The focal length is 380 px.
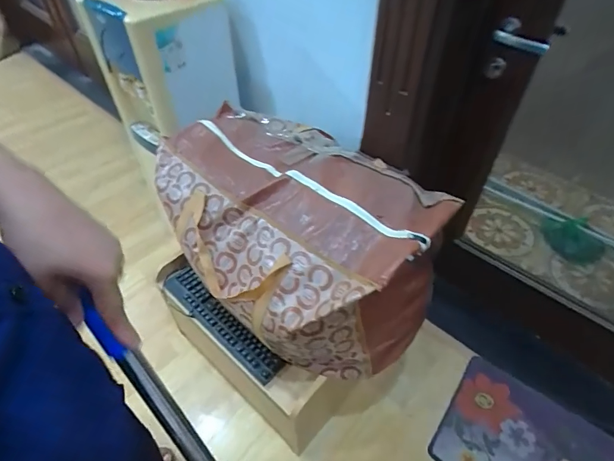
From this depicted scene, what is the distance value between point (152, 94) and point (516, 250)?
1523 mm

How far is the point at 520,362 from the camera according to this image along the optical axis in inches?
57.97

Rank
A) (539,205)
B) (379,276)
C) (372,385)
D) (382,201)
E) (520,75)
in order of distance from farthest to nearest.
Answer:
1. (539,205)
2. (372,385)
3. (520,75)
4. (382,201)
5. (379,276)

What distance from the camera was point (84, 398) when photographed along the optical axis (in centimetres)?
27.5

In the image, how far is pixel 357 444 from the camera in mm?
1105

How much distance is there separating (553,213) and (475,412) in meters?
1.061

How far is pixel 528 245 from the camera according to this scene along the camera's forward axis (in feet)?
5.293

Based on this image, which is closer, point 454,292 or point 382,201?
point 382,201

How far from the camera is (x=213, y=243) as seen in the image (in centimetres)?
83.6

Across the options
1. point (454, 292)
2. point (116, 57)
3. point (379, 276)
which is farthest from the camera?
point (454, 292)

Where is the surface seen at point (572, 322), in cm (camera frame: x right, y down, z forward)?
(91.4, 31.6, 129.6)

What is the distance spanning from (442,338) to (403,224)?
0.788 meters

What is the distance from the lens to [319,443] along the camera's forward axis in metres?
1.127

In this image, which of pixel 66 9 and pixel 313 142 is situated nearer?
pixel 313 142

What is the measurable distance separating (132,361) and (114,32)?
38.78 inches

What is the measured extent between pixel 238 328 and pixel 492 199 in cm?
141.4

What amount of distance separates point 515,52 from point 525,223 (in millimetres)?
1076

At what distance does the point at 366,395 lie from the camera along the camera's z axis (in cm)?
123.3

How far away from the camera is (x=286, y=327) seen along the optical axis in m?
0.716

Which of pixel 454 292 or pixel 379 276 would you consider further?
pixel 454 292

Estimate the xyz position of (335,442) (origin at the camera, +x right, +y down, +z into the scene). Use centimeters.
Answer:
(8.4, 63.1, 112.0)

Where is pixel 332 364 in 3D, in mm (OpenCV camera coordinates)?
(57, 304, 856)

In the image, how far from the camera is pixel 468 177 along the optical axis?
54.89 inches
